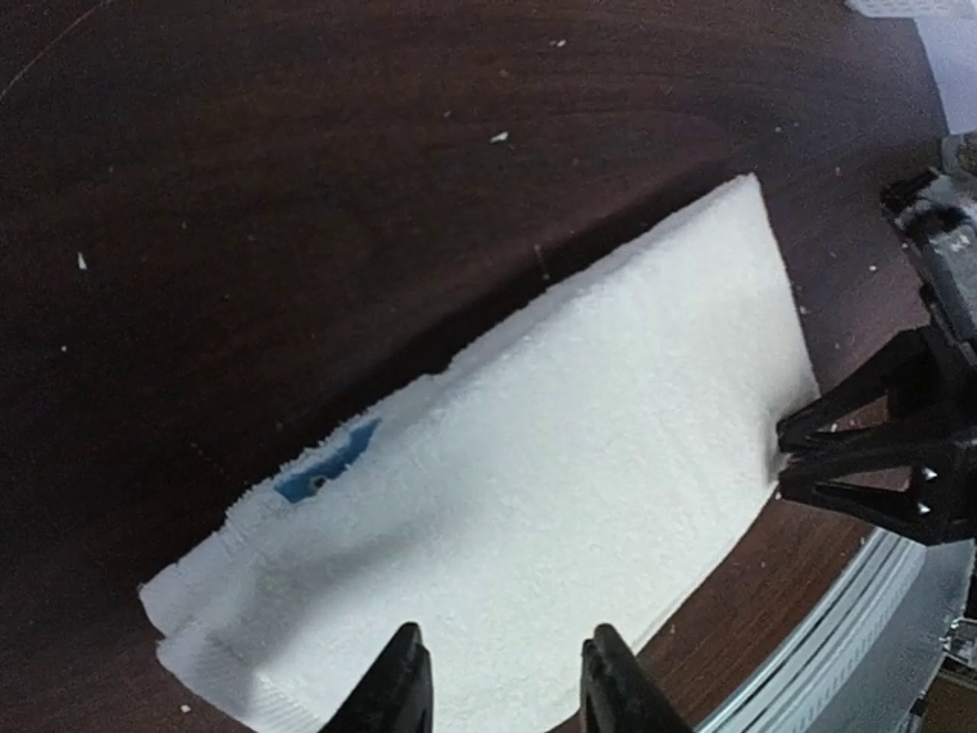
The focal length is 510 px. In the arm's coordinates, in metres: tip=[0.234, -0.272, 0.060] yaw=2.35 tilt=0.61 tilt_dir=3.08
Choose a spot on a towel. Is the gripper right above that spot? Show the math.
Towel: pixel (551, 487)
Where the gripper would land: (434, 574)
Gap right in the image ≈ 0.036 m
Gap up in the image ≈ 0.021 m
Image right, in the arm's axes = (cos(yaw), sin(yaw)) = (cos(2.35), sin(2.35)) = (-0.703, 0.711)
Image up, in the arm's axes = (-sin(yaw), cos(yaw)) = (-0.711, -0.703)
Move = gap right × image right + gap up × image up = 0.036 × (-0.703, 0.711) + 0.021 × (-0.711, -0.703) = (-0.040, 0.011) m
Goal = tip + move = (0.234, -0.272) + (-0.040, 0.011) = (0.194, -0.261) m
Distance to move = √((-0.040)² + 0.011²) = 0.041 m
Lined up (within 0.02 m)? 0.041 ≥ 0.02, so no
